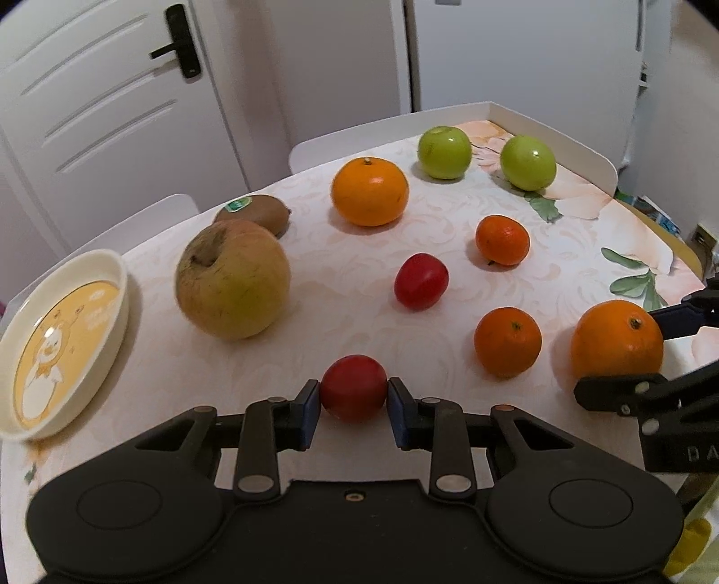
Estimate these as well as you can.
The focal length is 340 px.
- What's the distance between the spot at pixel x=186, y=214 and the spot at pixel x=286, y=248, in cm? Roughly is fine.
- around 13 cm
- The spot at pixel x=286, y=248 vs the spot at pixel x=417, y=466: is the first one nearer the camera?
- no
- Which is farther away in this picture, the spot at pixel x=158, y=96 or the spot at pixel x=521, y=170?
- the spot at pixel x=158, y=96
